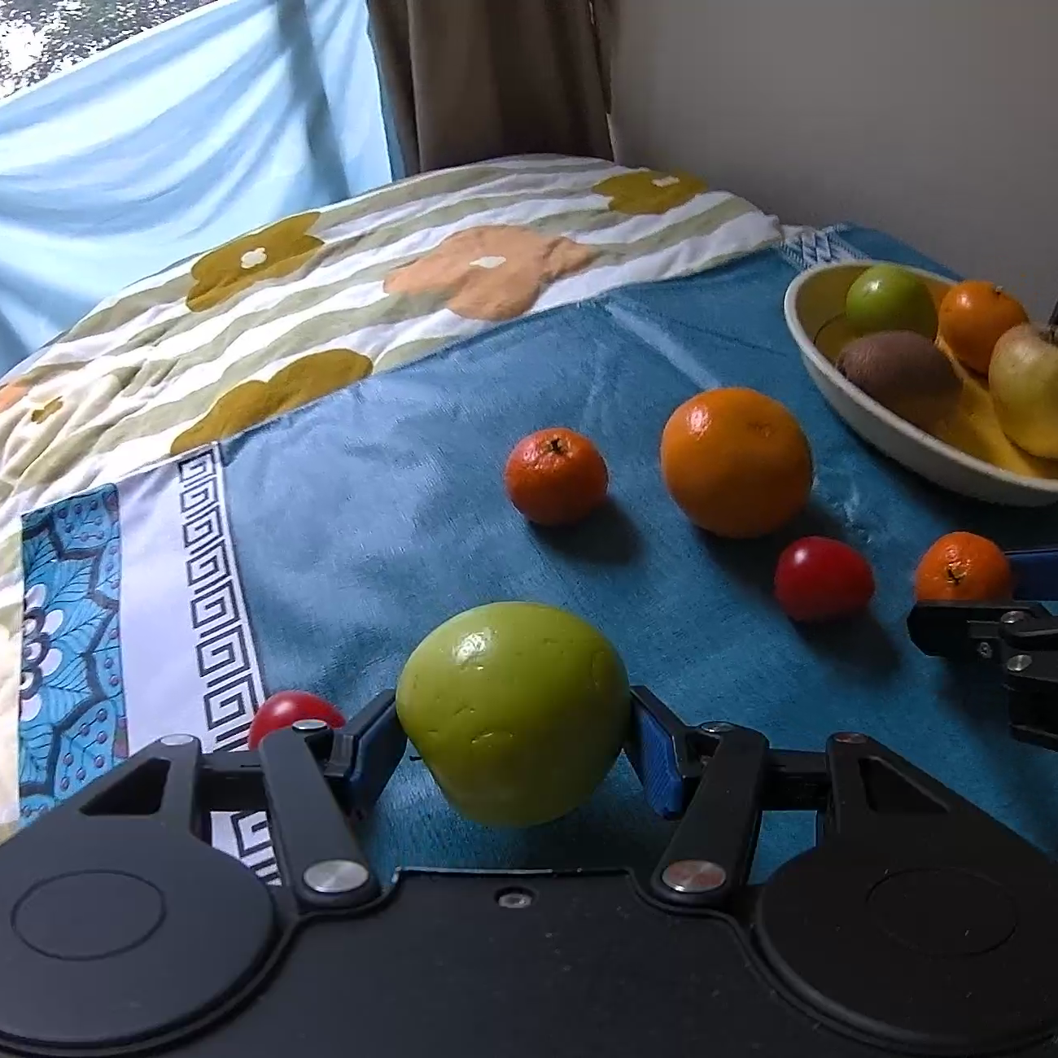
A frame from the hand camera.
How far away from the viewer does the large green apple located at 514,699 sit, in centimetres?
Roughly 11.9 centimetres.
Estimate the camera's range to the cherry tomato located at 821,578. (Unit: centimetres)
17.9 centimetres from the camera.
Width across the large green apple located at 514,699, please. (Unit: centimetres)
Around 4.8 centimetres across.
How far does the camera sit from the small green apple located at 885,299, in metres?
About 0.247 metres.
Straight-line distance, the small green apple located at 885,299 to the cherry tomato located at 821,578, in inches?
Estimated: 7.1 inches.
